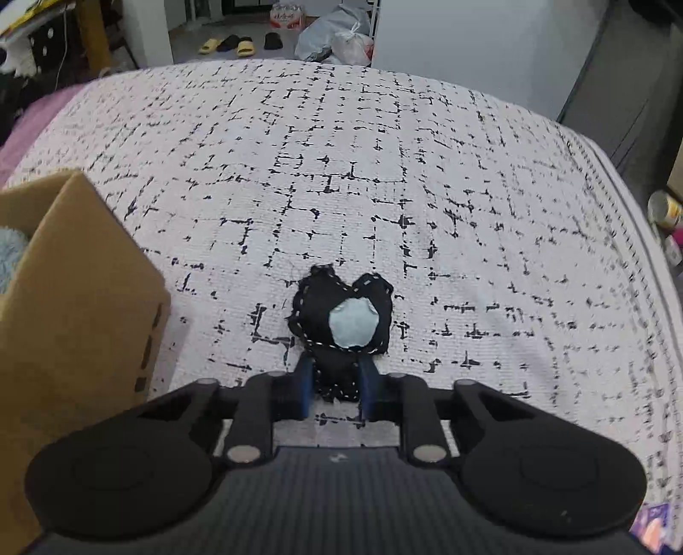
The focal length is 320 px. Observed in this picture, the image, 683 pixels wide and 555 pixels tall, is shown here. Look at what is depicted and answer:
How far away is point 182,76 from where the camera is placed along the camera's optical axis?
348 millimetres

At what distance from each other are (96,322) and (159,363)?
2.48 inches

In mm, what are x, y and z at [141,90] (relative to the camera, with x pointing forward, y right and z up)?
(334, -287, 286)

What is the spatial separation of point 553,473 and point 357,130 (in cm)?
29.7

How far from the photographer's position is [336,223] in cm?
21.4

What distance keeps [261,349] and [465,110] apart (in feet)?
1.17

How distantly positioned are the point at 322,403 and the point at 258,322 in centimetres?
5.7

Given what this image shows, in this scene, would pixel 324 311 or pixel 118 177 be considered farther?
pixel 118 177

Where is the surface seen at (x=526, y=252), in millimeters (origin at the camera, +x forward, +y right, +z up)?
(220, 150, 26)

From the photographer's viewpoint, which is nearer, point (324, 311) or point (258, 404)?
point (258, 404)

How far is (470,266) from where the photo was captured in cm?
20.7

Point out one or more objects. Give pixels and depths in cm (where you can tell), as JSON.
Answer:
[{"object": "small black fabric toy", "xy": [342, 316], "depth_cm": 15.6}, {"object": "grey plush", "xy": [11, 256]}, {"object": "cardboard box", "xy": [73, 308], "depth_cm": 8.0}, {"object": "patterned bedspread", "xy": [384, 179], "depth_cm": 24.1}]

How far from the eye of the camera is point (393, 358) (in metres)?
0.17

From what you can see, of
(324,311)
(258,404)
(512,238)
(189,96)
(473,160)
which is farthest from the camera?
(189,96)

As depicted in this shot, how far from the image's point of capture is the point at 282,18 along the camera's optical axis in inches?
64.17

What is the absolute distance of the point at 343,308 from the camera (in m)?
0.16

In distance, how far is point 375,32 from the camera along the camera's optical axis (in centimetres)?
97.9

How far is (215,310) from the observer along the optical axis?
0.17 metres
